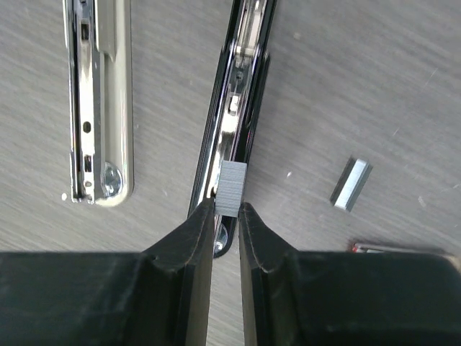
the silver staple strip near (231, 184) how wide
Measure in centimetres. 1.2 centimetres
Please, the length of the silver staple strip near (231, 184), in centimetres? 2.7 centimetres
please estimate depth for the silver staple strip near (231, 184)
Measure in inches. 5.4 inches
